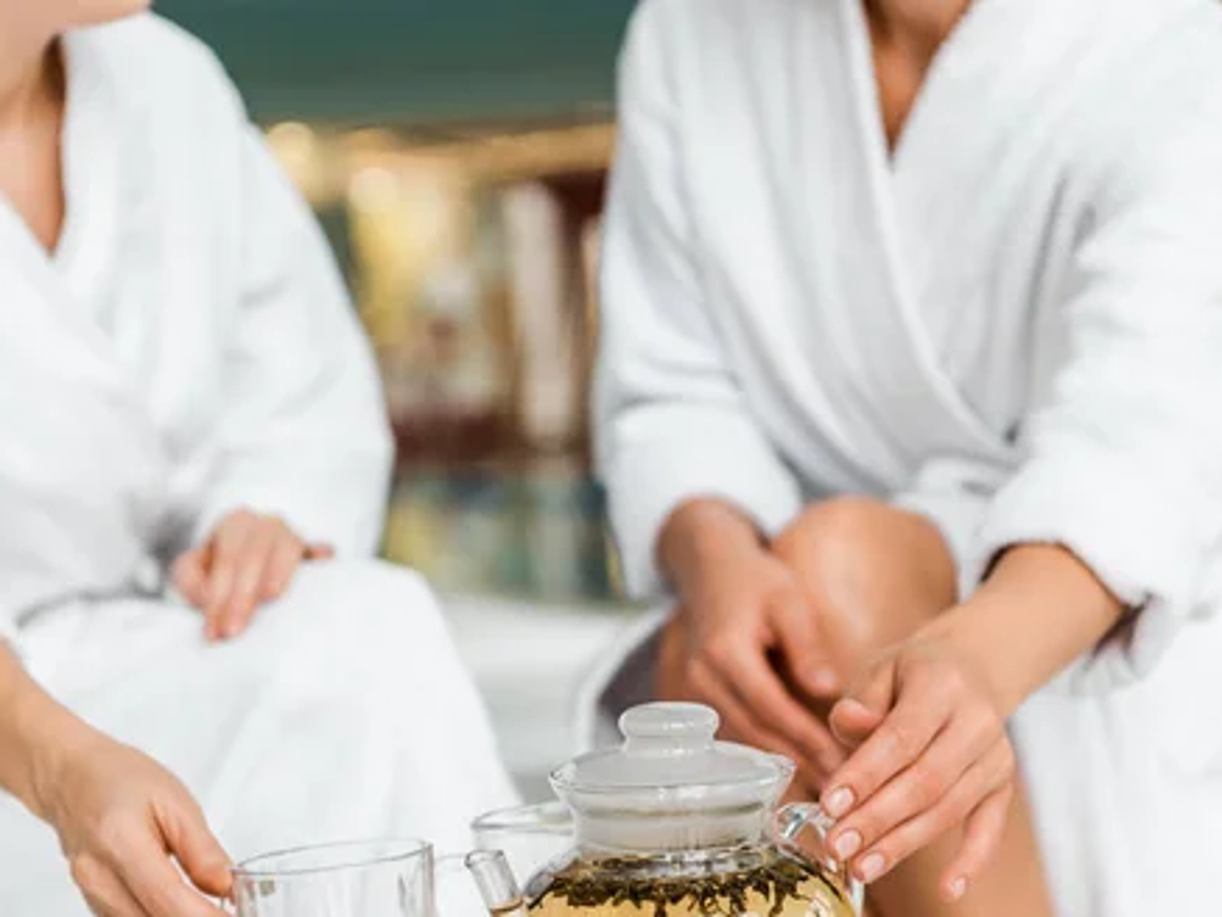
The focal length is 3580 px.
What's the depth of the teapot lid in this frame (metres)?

1.4

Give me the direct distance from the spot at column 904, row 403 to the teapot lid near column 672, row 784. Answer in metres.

0.8

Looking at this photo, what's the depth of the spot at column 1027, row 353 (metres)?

2.1

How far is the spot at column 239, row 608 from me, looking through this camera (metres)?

2.0

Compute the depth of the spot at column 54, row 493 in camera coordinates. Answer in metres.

2.1

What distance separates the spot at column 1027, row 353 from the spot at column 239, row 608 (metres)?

0.5

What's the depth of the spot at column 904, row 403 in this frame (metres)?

2.1

